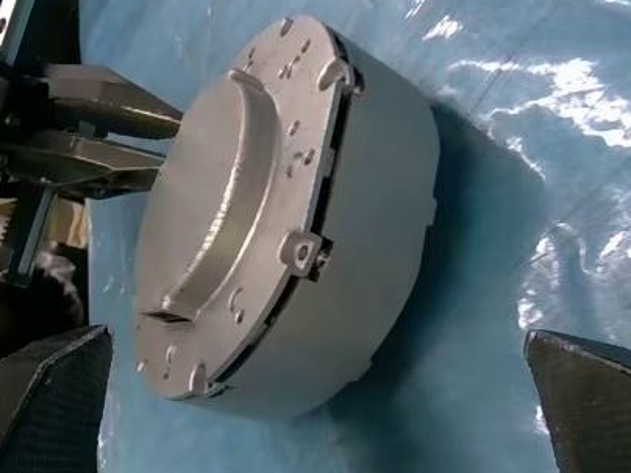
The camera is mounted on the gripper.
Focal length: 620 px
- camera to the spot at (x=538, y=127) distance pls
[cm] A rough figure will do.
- About 13 cm.
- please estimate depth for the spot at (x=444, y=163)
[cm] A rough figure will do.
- About 15 cm.
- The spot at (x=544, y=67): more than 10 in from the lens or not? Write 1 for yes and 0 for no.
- 0
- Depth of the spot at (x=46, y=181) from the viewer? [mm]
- About 189 mm.
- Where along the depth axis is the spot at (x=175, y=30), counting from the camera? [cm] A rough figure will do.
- About 33 cm.
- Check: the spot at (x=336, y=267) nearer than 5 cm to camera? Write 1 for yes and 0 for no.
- 0
